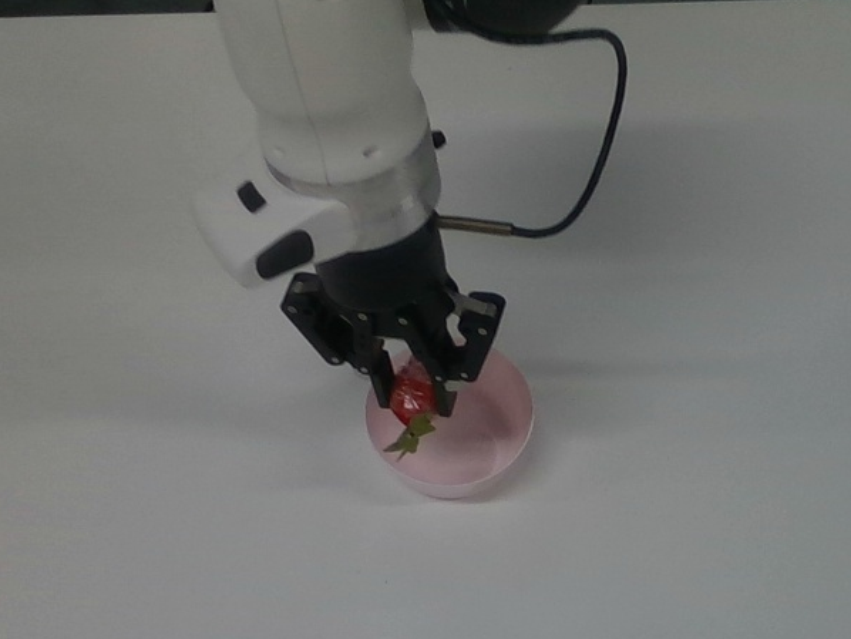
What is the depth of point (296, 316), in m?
0.772
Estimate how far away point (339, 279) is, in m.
0.697
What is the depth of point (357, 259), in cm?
67.8
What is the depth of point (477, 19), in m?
0.643
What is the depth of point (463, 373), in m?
0.781
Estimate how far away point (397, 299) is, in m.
0.707
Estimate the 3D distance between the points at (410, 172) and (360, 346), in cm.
15.9
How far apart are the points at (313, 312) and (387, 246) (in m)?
0.108
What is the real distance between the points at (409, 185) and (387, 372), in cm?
20.2
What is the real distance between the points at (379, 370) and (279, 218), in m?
0.188
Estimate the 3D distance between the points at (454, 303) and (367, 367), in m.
0.089
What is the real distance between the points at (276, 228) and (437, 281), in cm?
11.5
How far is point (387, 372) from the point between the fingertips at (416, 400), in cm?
2.7
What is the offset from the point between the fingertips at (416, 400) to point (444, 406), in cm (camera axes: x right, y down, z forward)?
2.0, 0.5, -1.8
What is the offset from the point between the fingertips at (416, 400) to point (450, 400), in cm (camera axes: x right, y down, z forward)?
2.4, 0.1, -1.9
